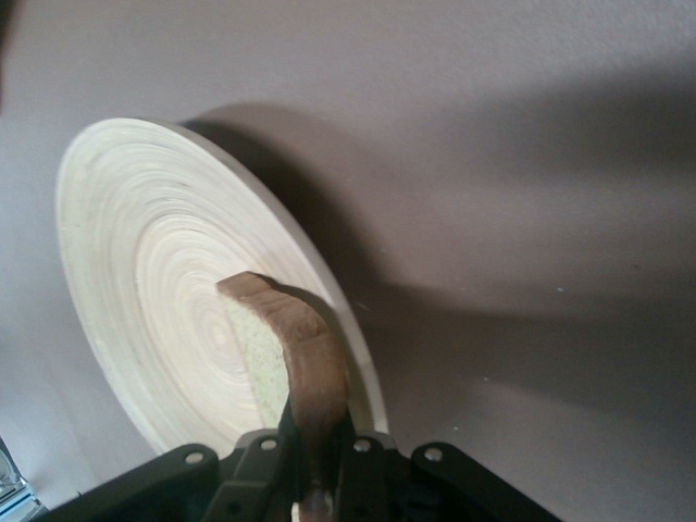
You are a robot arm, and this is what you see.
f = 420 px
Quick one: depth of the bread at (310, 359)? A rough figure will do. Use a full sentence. The bread at (310, 359) is at a depth of 151 millimetres.
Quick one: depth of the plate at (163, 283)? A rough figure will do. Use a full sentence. The plate at (163, 283) is at a depth of 313 millimetres.
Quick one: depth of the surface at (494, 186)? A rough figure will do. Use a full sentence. The surface at (494, 186) is at a depth of 172 millimetres.
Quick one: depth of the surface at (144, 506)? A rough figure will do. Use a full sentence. The surface at (144, 506) is at a depth of 95 millimetres.
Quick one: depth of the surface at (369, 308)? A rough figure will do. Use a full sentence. The surface at (369, 308) is at a depth of 233 millimetres.
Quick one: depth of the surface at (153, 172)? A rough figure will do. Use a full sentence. The surface at (153, 172) is at a depth of 244 millimetres.
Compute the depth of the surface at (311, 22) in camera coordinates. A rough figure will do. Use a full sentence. Seen from the camera, the surface at (311, 22) lies at a depth of 193 millimetres.
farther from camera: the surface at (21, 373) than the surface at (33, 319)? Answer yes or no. yes
